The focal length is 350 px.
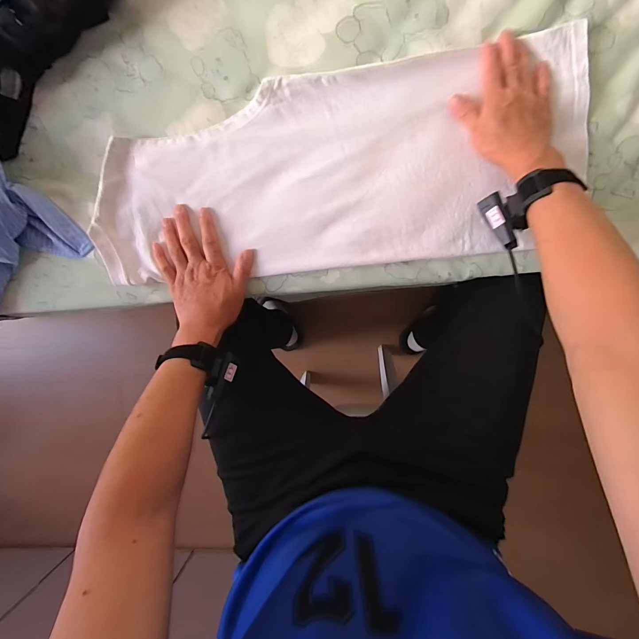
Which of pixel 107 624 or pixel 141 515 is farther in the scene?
pixel 141 515

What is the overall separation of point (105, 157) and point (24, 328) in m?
0.951

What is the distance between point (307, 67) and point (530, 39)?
298 millimetres

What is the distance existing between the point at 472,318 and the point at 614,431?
30.7 cm

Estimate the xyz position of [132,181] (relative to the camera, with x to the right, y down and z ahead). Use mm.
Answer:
(-276, -204, 521)

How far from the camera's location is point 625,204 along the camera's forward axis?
47.9 cm

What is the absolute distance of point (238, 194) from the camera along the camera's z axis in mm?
515

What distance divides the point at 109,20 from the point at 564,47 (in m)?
0.643

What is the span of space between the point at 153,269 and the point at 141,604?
1.315 feet

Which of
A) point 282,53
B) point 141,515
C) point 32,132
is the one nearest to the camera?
point 141,515

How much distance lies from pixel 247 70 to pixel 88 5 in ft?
0.752

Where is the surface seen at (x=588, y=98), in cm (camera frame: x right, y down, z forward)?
(35.1, -28.9, 46.1)

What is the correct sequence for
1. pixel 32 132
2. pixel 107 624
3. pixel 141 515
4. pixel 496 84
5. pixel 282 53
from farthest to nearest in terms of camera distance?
pixel 32 132 > pixel 282 53 > pixel 496 84 > pixel 141 515 > pixel 107 624

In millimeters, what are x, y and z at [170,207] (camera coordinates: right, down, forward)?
(-220, -166, 521)

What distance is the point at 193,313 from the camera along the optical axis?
49.7cm

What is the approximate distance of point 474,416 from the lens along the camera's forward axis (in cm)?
54.5

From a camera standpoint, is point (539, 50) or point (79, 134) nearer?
point (539, 50)

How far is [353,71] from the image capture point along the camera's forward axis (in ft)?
1.582

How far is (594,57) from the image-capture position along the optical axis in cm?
46.5

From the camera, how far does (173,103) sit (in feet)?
1.702

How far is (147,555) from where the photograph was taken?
11.99 inches

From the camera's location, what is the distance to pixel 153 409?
1.312 ft

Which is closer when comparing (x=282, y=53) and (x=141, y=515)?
(x=141, y=515)
